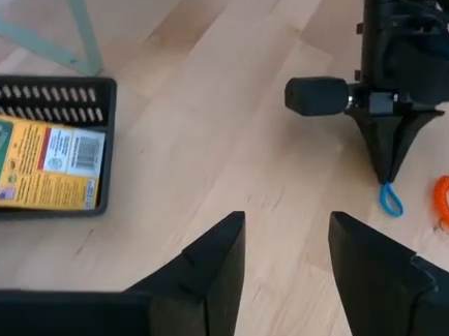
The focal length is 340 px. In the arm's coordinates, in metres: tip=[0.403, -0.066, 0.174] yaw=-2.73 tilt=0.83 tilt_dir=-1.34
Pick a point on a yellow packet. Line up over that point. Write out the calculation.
Yellow packet: at (2, 160)
Going straight down, the gripper lands at: (225, 290)
Gap right in the image ≈ -0.171 m
Gap up in the image ≈ 0.081 m
Image right, in the arm's axes = (cos(yaw), sin(yaw)) = (cos(-2.73), sin(-2.73)) = (-0.916, -0.400)
Image up, in the arm's axes = (-sin(yaw), cos(yaw)) = (0.400, -0.916)
Move = gap right × image right + gap up × image up = -0.171 × (-0.916, -0.400) + 0.081 × (0.400, -0.916) = (0.189, -0.006) m
Target = tip + move = (0.403, -0.066) + (0.189, -0.006) = (0.592, -0.072) m
Length of the move = √(0.189² + (-0.006)²) = 0.189 m
Lined up already (within 0.02 m)? 0.189 ≥ 0.02, so no
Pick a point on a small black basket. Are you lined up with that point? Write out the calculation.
Small black basket: at (69, 101)
Going straight down, the gripper lands at: (225, 290)
Gap right in the image ≈ -0.138 m
Gap up in the image ≈ 0.139 m
Image right, in the arm's axes = (cos(yaw), sin(yaw)) = (cos(-2.73), sin(-2.73)) = (-0.916, -0.400)
Image up, in the arm's axes = (-sin(yaw), cos(yaw)) = (0.400, -0.916)
Move = gap right × image right + gap up × image up = -0.138 × (-0.916, -0.400) + 0.139 × (0.400, -0.916) = (0.182, -0.072) m
Target = tip + move = (0.403, -0.066) + (0.182, -0.072) = (0.585, -0.138) m
Length of the move = √(0.182² + (-0.072)²) = 0.196 m
Lined up (within 0.02 m)? 0.196 ≥ 0.02, so no
